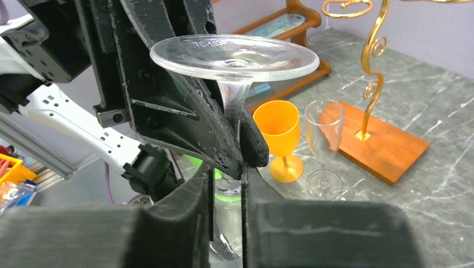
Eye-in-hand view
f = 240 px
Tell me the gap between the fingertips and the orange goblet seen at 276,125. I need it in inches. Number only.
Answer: 13.2
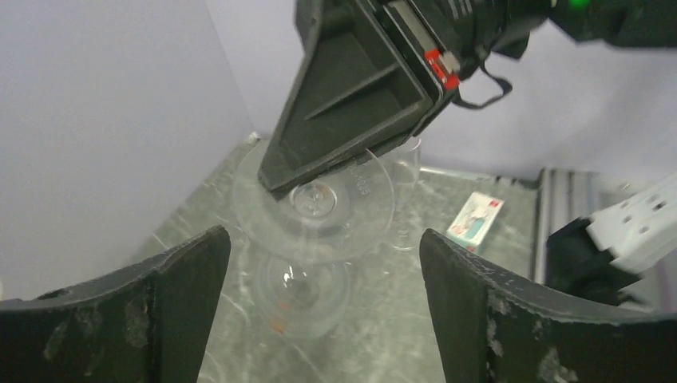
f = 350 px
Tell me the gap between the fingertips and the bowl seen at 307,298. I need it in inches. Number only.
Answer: 17.3
